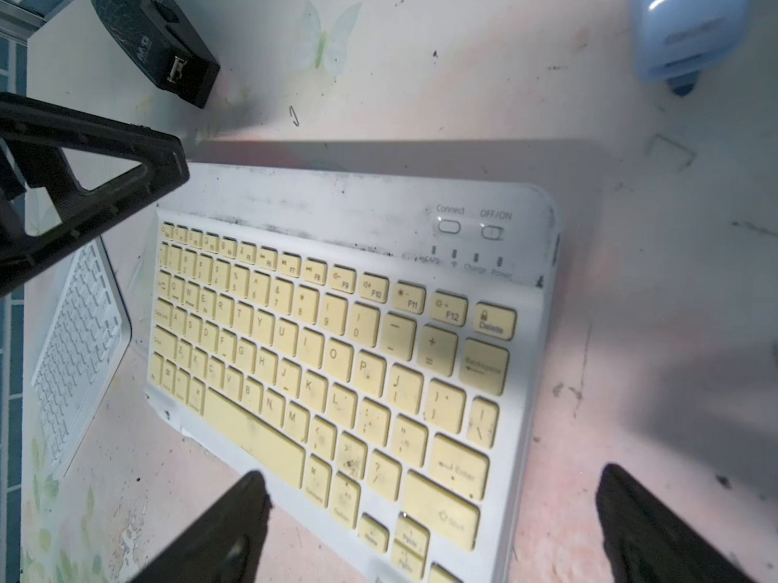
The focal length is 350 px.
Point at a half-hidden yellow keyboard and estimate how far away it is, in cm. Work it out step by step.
Position in the image: (344, 367)
Opposite edges: (306, 525), (361, 251)
Span in pixels = sqrt((361 - 306)^2 + (525 - 251)^2) = 279 px
Physical span: about 12.1 cm
Depth = focal length * physical span / span in pixels = 350 * 12.1 / 279 = 15.2 cm
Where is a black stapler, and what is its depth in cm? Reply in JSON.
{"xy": [147, 25], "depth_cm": 20.5}
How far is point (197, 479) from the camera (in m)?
0.243
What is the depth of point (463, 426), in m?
0.121
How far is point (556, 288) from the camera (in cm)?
12.1
